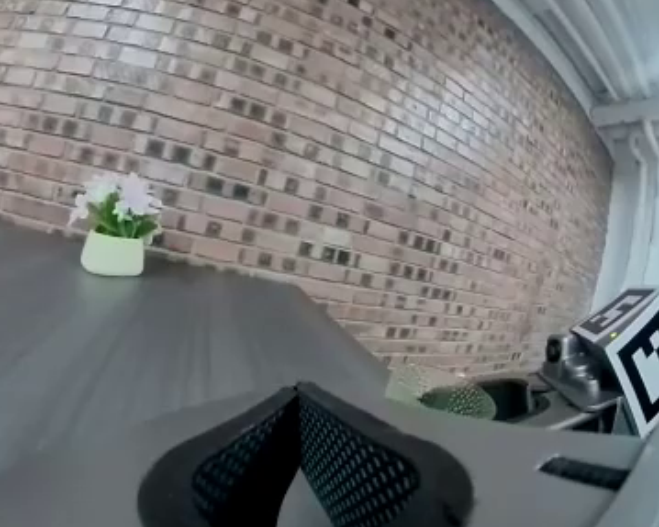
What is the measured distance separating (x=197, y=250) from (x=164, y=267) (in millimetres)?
125

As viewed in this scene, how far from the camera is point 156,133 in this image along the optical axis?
61.8 centimetres

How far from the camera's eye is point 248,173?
74.7 centimetres

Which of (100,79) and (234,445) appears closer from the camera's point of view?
(234,445)

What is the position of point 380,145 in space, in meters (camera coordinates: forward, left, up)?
(0.903, -0.183, 0.402)

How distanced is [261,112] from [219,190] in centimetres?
26.1

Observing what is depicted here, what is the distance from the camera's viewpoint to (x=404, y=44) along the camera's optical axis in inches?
34.00

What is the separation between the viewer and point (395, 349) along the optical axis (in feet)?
3.67

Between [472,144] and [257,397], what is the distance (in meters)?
1.26

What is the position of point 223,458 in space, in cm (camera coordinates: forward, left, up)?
(6.4, 2.8, -5.4)

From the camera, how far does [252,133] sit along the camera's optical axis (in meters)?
0.72

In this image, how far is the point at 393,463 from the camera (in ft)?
0.20

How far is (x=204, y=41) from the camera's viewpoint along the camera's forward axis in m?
0.60

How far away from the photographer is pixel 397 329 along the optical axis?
3.609 ft

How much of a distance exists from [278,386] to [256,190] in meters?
0.60

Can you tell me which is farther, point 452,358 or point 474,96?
point 452,358

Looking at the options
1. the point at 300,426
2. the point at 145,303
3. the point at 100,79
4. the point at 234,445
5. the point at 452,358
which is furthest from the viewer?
the point at 452,358

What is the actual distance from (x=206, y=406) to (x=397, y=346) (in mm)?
992

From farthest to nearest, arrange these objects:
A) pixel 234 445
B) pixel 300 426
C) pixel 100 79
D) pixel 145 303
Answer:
pixel 100 79 > pixel 145 303 > pixel 300 426 > pixel 234 445

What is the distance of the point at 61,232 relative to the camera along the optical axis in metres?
0.56

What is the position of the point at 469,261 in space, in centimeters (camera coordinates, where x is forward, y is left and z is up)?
(120.5, -63.3, 0.2)

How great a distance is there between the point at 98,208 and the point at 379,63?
965 millimetres

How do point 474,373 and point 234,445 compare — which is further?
point 474,373
